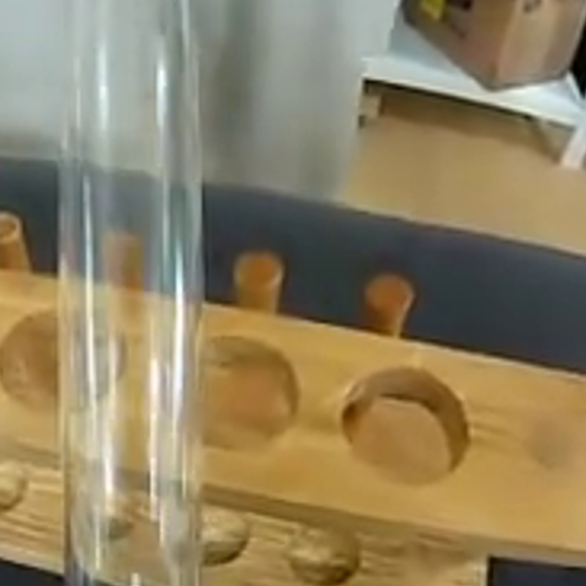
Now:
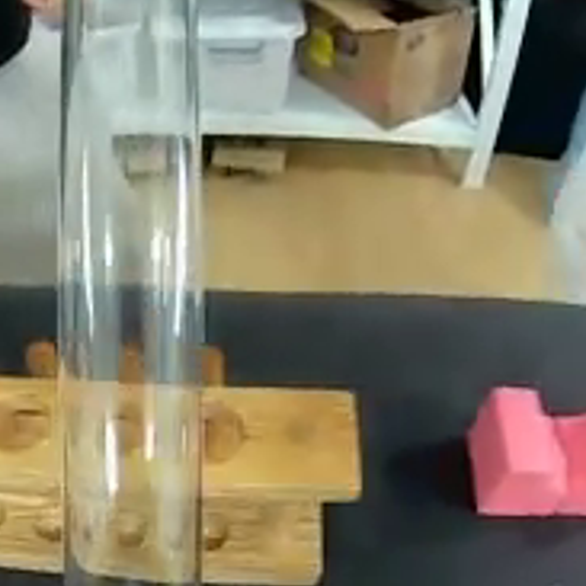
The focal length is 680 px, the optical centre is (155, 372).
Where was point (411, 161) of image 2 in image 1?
[509, 130]
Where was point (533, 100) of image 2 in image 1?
out of view
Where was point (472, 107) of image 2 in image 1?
[579, 84]
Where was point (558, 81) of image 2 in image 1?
out of view
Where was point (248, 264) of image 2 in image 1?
hidden
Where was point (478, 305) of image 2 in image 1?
out of view
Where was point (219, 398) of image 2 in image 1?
[430, 363]
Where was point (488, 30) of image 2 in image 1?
out of view
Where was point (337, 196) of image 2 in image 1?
[430, 154]
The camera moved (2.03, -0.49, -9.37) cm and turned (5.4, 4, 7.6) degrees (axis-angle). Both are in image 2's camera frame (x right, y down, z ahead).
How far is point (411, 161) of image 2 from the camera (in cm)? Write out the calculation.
Same point in image 1: (509, 130)
Lens distortion: too large to triangulate
Depth ≈ 160.9 cm
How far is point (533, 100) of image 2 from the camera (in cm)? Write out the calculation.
Same point in image 1: out of view, so can't triangulate
Depth ≈ 145.4 cm
